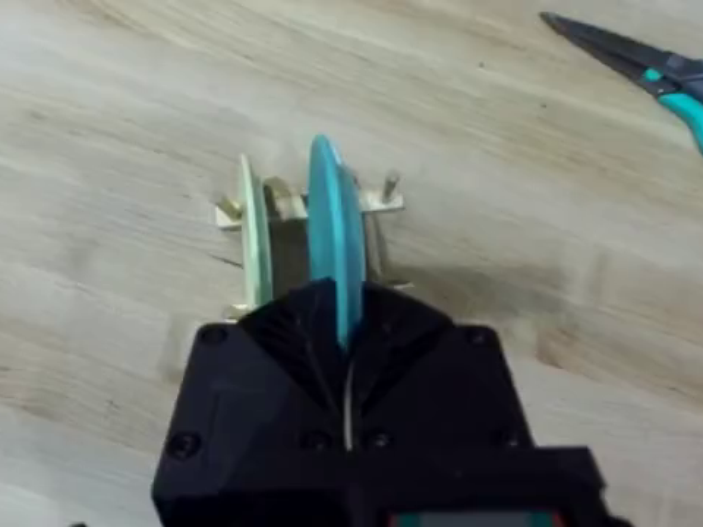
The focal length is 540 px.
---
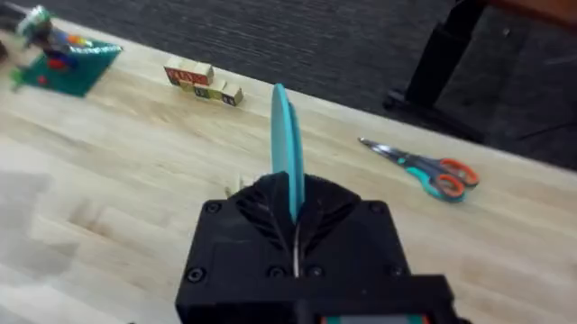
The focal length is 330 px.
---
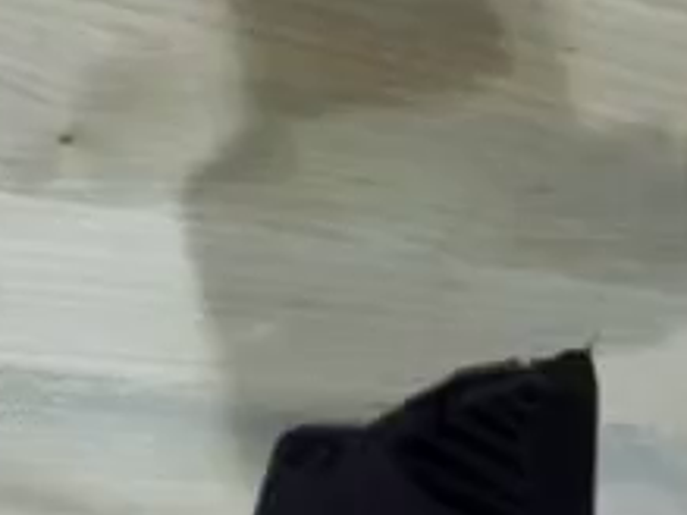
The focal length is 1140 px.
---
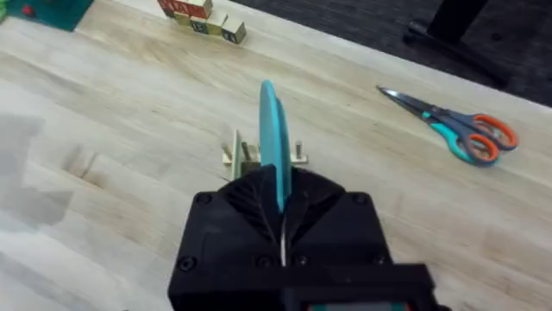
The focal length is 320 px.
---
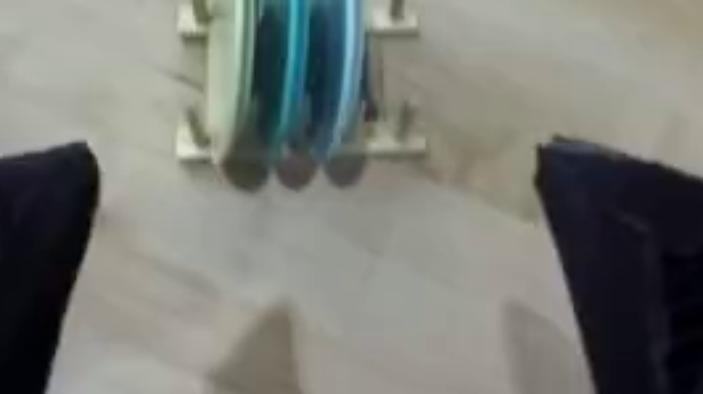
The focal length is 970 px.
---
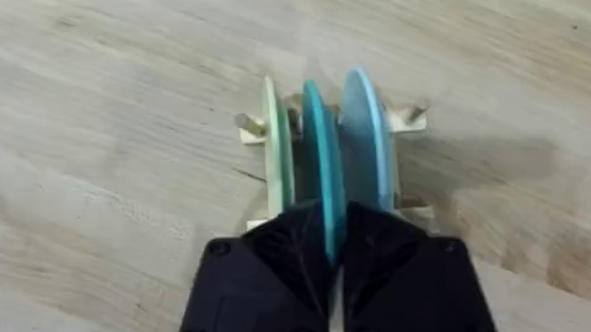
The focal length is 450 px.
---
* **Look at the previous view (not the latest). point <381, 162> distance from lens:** 50 cm
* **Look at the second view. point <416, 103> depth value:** 172 cm
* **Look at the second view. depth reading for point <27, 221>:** 54 cm
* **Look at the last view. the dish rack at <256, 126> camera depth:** 30 cm
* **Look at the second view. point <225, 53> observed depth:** 210 cm
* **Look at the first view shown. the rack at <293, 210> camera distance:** 35 cm
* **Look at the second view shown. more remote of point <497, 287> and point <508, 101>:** point <508, 101>
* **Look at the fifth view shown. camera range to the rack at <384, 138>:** 49 cm
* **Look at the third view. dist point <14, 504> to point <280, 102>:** 13 cm
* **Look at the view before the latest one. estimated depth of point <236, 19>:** 40 cm
